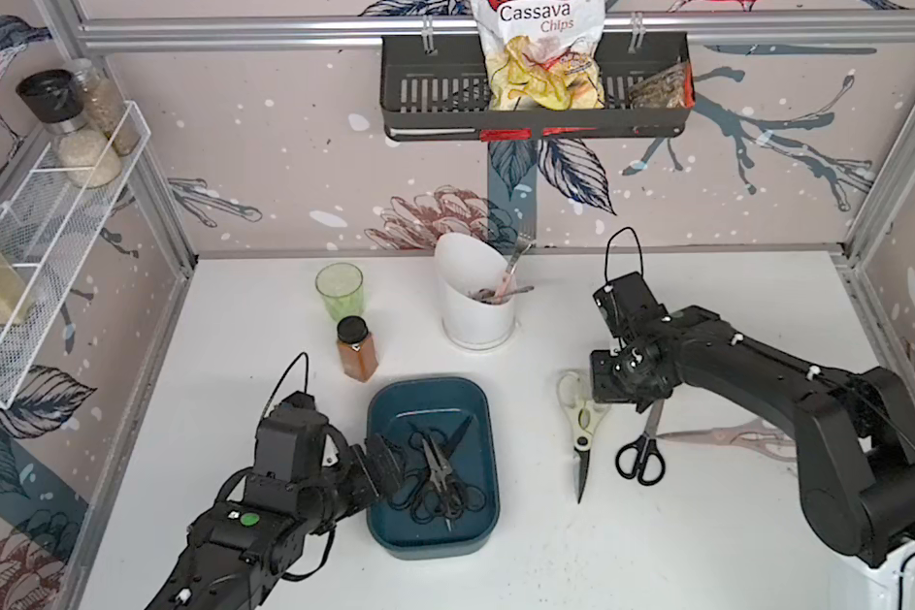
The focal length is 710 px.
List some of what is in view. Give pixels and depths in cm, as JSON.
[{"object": "black scissors", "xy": [414, 492], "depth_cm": 93.8}, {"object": "black scissors with steel blades", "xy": [643, 458], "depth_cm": 96.9}, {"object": "small black scissors", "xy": [452, 496], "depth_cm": 92.4}, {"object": "teal storage box", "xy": [446, 500], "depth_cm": 92.3}, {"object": "red Chuba chips bag", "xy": [542, 17], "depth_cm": 84.1}, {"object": "white utensil holder cup", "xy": [478, 307], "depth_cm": 100.5}]
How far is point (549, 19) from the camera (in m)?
0.846
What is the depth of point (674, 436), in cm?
99.3
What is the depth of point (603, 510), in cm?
92.5
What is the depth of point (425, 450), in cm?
96.2
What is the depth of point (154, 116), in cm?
106.7
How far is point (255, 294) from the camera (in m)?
1.216
